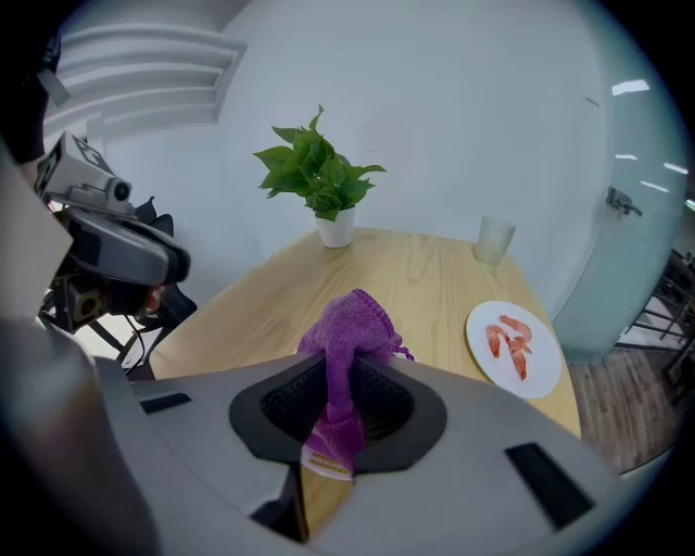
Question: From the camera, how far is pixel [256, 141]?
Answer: 84.2 cm.

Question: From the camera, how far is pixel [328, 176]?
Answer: 31.1 cm.

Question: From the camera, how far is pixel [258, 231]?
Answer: 122.1 cm.

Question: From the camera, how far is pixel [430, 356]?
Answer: 16.5 cm.

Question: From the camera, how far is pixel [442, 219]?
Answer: 64.9 cm.

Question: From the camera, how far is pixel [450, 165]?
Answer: 52.3 cm.

